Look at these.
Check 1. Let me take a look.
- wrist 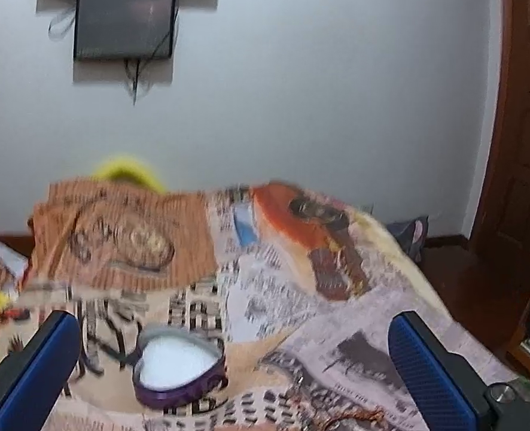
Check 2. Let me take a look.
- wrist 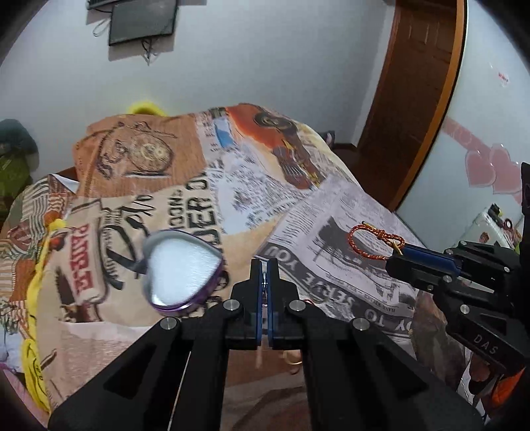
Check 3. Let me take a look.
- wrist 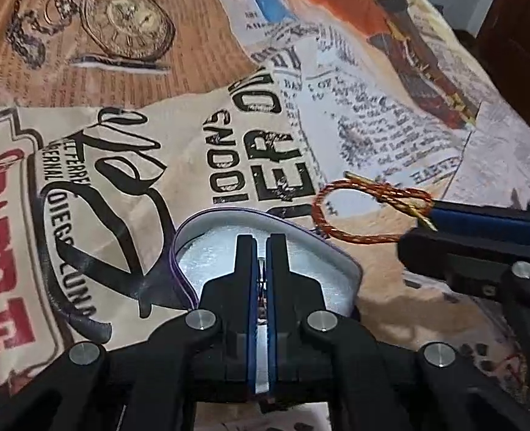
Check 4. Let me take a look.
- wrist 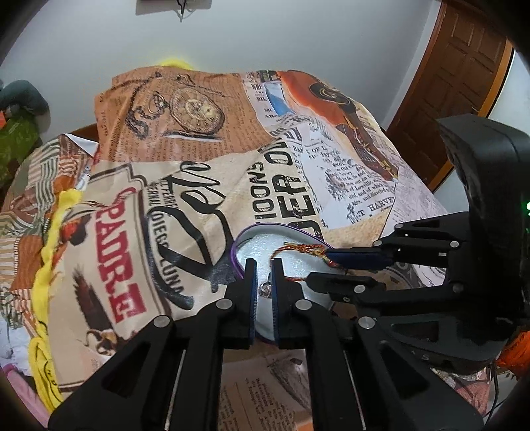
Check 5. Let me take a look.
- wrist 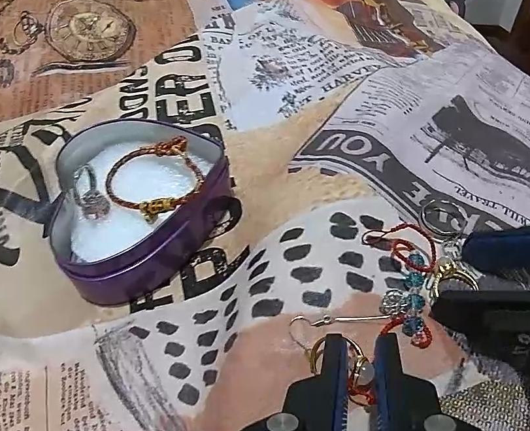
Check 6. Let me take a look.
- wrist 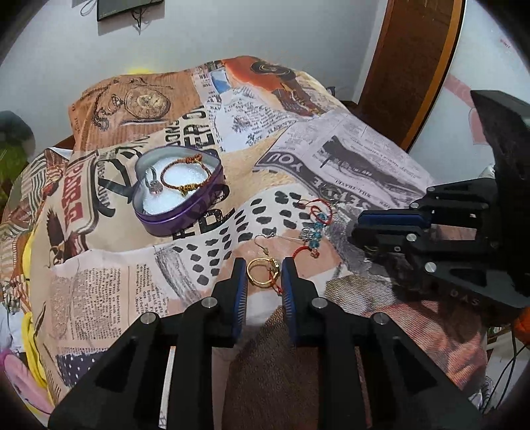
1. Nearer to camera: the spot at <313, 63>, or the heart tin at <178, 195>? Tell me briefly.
The heart tin at <178, 195> is closer.
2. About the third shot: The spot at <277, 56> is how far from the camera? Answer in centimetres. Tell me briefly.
It's 34 cm away.
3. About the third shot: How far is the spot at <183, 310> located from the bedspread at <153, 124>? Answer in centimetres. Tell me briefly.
~18 cm
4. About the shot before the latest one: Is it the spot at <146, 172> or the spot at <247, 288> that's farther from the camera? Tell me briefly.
It would be the spot at <146, 172>.
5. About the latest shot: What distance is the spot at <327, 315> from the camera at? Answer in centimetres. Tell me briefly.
Approximately 7 cm.
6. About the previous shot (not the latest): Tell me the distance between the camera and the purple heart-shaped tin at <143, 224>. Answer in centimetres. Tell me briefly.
Its depth is about 19 cm.
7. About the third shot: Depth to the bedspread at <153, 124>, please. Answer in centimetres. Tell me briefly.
About 31 cm from the camera.
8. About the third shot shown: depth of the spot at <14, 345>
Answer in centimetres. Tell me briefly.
Around 15 cm.
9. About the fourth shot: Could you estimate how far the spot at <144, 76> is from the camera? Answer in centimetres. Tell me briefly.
Somewhere near 31 cm.
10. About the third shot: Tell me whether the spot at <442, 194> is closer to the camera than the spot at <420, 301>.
No
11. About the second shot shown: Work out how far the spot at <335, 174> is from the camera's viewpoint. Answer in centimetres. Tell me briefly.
48 cm.
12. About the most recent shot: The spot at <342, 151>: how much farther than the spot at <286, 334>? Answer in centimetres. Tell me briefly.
Looks like 16 cm.
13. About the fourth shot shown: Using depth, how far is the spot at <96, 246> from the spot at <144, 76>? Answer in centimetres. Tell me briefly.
Close to 39 cm.
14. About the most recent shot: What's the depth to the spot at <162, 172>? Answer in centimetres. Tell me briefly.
About 20 cm from the camera.
